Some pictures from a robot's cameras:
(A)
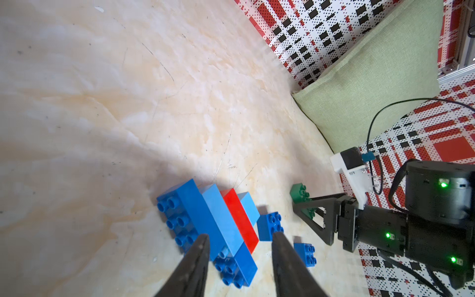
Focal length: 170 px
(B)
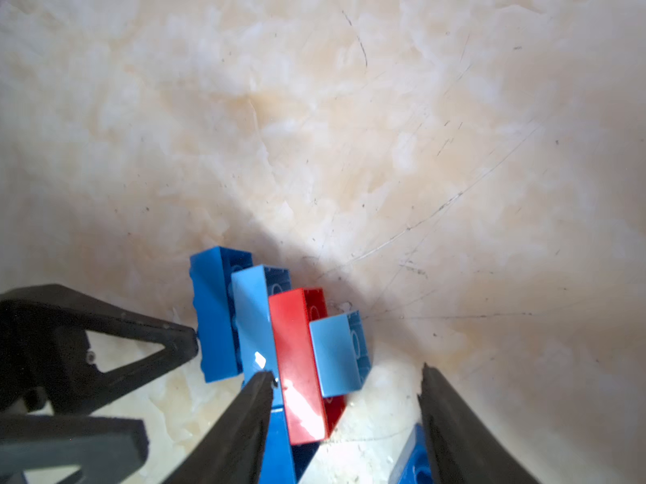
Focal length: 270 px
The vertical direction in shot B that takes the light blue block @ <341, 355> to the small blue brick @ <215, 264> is up.
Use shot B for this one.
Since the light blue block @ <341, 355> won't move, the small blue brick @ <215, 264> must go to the right in the image to meet it.
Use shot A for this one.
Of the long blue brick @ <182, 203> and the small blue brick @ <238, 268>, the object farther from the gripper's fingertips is the small blue brick.
